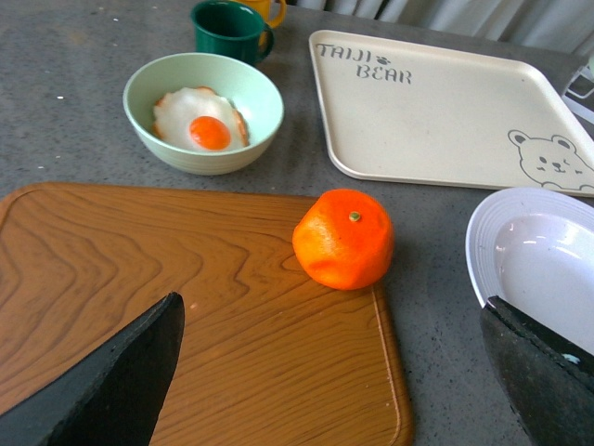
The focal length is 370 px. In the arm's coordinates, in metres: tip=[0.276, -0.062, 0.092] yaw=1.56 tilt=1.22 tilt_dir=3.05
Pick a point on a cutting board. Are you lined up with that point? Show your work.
Cutting board: at (290, 361)
Going straight down, the gripper lands at: (247, 426)
Error right in the image ≈ 0.024 m
Error up in the image ≈ 0.039 m
Image right, in the arm's axes = (cos(yaw), sin(yaw)) = (cos(1.56), sin(1.56)) = (0.011, 1.000)
Image up, in the arm's axes = (-sin(yaw), cos(yaw)) = (-1.000, 0.011)
Move = error right × image right + error up × image up = 0.024 × (0.011, 1.000) + 0.039 × (-1.000, 0.011) = (-0.039, 0.024) m
New position = tip + move = (0.276, -0.062) + (-0.039, 0.024) = (0.237, -0.038) m
Length of the move = √((-0.039)² + 0.024²) = 0.046 m
Lined up (within 0.02 m)? 0.046 ≥ 0.02, so no
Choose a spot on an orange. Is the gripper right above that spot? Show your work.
Orange: at (343, 239)
Going straight down, the gripper lands at: (247, 426)
Error right in the image ≈ 0.045 m
Error up in the image ≈ 0.101 m
Image right, in the arm's axes = (cos(yaw), sin(yaw)) = (cos(1.56), sin(1.56)) = (0.011, 1.000)
Image up, in the arm's axes = (-sin(yaw), cos(yaw)) = (-1.000, 0.011)
Move = error right × image right + error up × image up = 0.045 × (0.011, 1.000) + 0.101 × (-1.000, 0.011) = (-0.101, 0.046) m
New position = tip + move = (0.276, -0.062) + (-0.101, 0.046) = (0.175, -0.016) m
Length of the move = √((-0.101)² + 0.046²) = 0.111 m
Lined up (within 0.02 m)? 0.111 ≥ 0.02, so no
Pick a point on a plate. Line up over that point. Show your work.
Plate: at (411, 109)
Going straight down, the gripper lands at: (247, 426)
Error right in the image ≈ 0.165 m
Error up in the image ≈ 0.354 m
Image right, in the arm's axes = (cos(yaw), sin(yaw)) = (cos(1.56), sin(1.56)) = (0.011, 1.000)
Image up, in the arm's axes = (-sin(yaw), cos(yaw)) = (-1.000, 0.011)
Move = error right × image right + error up × image up = 0.165 × (0.011, 1.000) + 0.354 × (-1.000, 0.011) = (-0.352, 0.169) m
New position = tip + move = (0.276, -0.062) + (-0.352, 0.169) = (-0.076, 0.107) m
Length of the move = √((-0.352)² + 0.169²) = 0.390 m
Lined up already (within 0.02 m)? 0.390 ≥ 0.02, so no
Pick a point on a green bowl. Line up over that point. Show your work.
Green bowl: at (236, 81)
Going straight down, the gripper lands at: (247, 426)
Error right in the image ≈ -0.046 m
Error up in the image ≈ 0.288 m
Image right, in the arm's axes = (cos(yaw), sin(yaw)) = (cos(1.56), sin(1.56)) = (0.011, 1.000)
Image up, in the arm's axes = (-sin(yaw), cos(yaw)) = (-1.000, 0.011)
Move = error right × image right + error up × image up = -0.046 × (0.011, 1.000) + 0.288 × (-1.000, 0.011) = (-0.289, -0.043) m
New position = tip + move = (0.276, -0.062) + (-0.289, -0.043) = (-0.013, -0.105) m
Length of the move = √((-0.289)² + (-0.043)²) = 0.292 m
Lined up already (within 0.02 m)? 0.292 ≥ 0.02, so no
